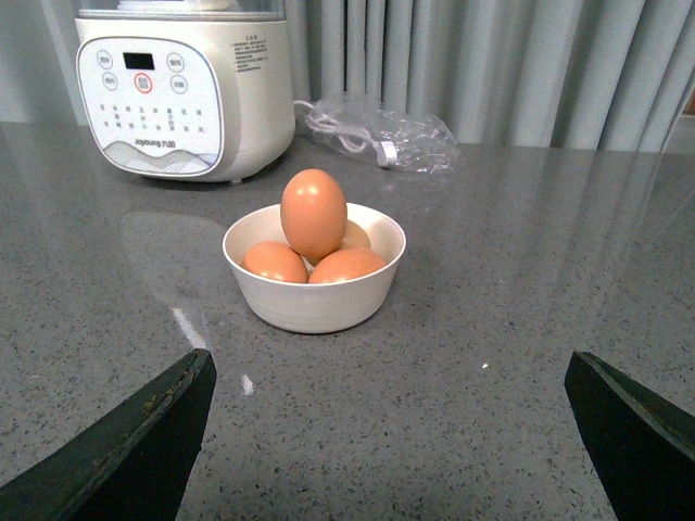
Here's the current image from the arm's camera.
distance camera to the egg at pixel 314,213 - 265mm
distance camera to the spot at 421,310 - 298mm
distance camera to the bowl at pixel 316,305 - 250mm
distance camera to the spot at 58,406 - 222mm
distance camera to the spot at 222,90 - 417mm
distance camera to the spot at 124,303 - 302mm
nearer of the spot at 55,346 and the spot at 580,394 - the spot at 580,394
